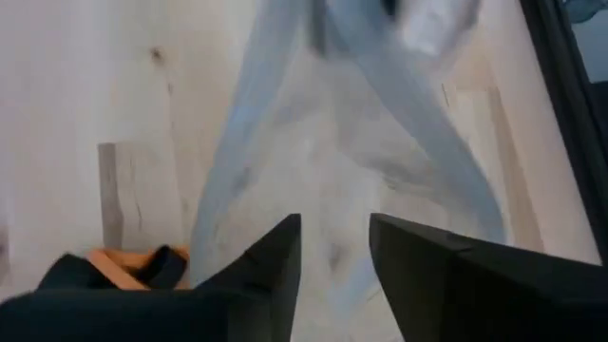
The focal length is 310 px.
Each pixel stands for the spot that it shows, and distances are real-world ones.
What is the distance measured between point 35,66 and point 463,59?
308 mm

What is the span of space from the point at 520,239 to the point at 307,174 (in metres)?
0.175

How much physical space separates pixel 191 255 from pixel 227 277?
0.451 ft

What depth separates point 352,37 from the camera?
237 millimetres

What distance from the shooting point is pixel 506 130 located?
0.253m

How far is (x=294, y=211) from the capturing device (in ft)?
0.665

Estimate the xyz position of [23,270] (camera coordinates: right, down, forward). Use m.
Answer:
(-0.154, 0.053, 0.165)

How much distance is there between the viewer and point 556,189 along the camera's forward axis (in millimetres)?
253

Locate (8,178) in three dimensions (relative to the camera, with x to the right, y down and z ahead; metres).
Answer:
(-0.169, 0.003, 0.172)

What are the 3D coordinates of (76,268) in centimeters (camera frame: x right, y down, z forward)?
(-11.6, 4.8, 15.3)

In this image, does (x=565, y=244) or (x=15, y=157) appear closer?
(x=15, y=157)

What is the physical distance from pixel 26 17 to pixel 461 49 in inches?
12.38

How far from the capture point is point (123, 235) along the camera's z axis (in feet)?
0.586

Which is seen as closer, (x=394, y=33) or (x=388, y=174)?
(x=388, y=174)

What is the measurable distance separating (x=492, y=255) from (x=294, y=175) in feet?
0.512

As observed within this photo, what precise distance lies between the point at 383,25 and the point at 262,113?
124mm

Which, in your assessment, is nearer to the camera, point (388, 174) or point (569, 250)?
point (388, 174)

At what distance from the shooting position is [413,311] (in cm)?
7.6

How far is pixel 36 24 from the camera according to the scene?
191 millimetres

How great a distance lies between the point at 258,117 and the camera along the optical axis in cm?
21.1

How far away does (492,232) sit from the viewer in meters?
0.232
